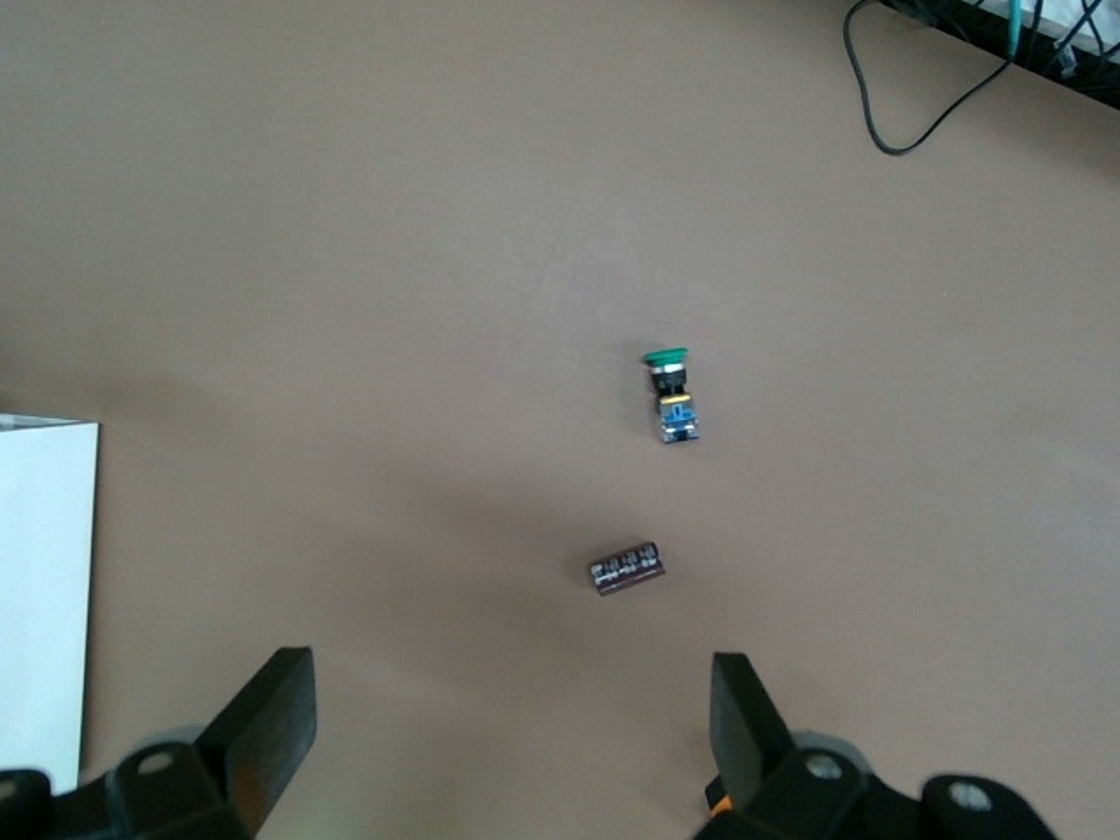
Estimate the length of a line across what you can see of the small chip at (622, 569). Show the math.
Actual size: about 5.9 cm
Opposite edges: (594, 580), (658, 556)
Apparent size = sqrt((658 - 594)^2 + (580 - 556)^2) = 68 px
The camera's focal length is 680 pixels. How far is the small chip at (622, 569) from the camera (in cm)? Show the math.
Distance from the camera = focal length * actual size / apparent size = 680 * 5.9 / 68 = 59.0 cm
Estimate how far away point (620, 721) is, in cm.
62.4
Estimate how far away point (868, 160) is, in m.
0.579
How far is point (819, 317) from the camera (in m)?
0.592
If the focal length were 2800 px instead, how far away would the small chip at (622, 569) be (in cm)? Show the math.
Distance from the camera = focal length * actual size / apparent size = 2800 * 5.9 / 68 = 242.9 cm
